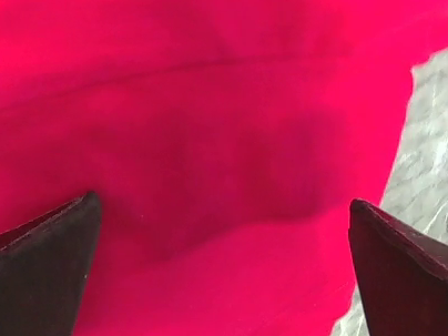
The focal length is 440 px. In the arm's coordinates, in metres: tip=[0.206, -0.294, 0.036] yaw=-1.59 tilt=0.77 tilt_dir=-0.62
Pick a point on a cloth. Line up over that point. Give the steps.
Cloth: pixel (193, 53)
Where the gripper would land: (197, 188)
Error right in the image ≈ -0.001 m
Error up in the image ≈ 0.051 m
Image right, in the arm's axes = (cos(yaw), sin(yaw)) = (cos(-1.59), sin(-1.59)) = (-0.019, -1.000)
Image up, in the arm's axes = (-sin(yaw), cos(yaw)) = (1.000, -0.019)
Move = error right × image right + error up × image up = -0.001 × (-0.019, -1.000) + 0.051 × (1.000, -0.019) = (0.051, 0.000) m
Target = tip + move = (0.206, -0.294) + (0.051, 0.000) = (0.257, -0.294) m
Distance to move = √(0.051² + 0.000²) = 0.051 m
Lined up already (within 0.02 m)? 0.051 ≥ 0.02, so no
